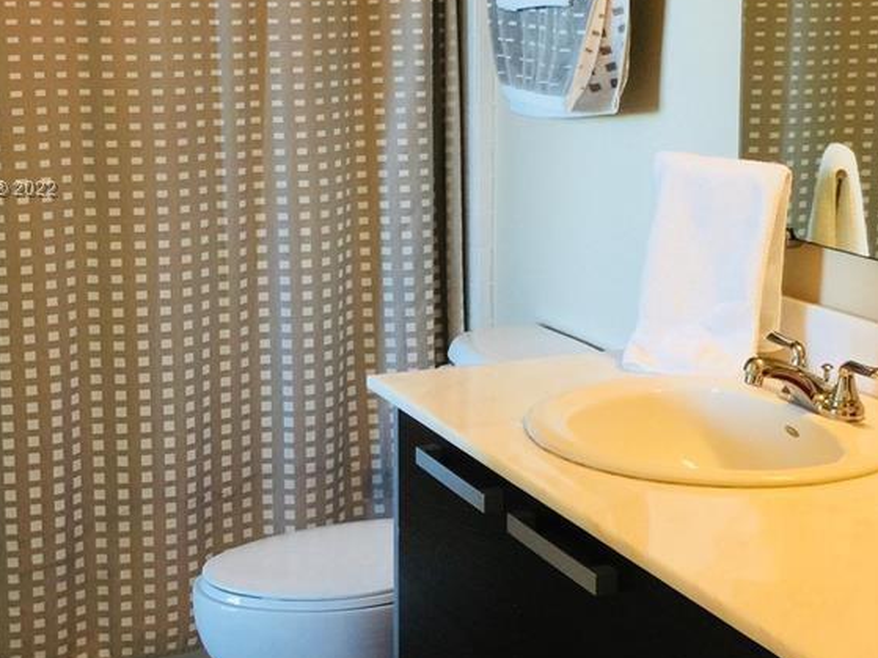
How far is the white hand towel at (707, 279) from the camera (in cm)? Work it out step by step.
Edge pixels: (731, 158), (693, 378)
Physical size ~ 33.9 cm
Size in pixels = sqrt((731 - 693)**2 + (378 - 158)**2) = 223 px
Focal length ~ 1580 px
Depth = focal length * physical size / size in pixels = 1580 * 33.9 / 223 = 240.2 cm
